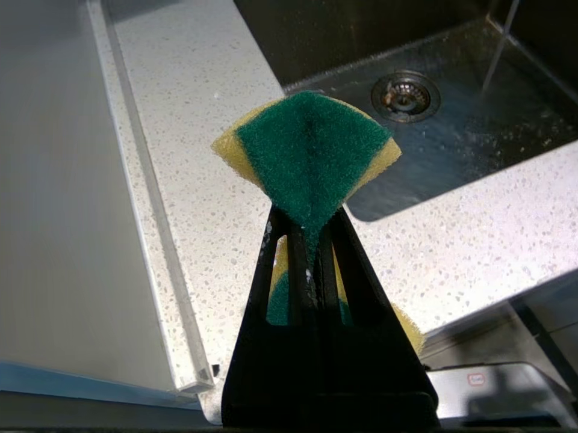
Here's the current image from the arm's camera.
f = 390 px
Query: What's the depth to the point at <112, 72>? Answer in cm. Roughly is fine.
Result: Estimated at 40 cm.
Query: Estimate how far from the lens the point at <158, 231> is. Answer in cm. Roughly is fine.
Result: Maybe 31 cm.
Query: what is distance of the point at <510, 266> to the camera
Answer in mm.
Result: It's roughly 311 mm from the lens.
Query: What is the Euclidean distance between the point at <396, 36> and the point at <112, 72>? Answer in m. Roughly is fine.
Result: Just about 0.53 m.
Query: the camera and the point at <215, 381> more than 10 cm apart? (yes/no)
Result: Yes.
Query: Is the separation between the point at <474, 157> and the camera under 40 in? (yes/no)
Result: Yes.
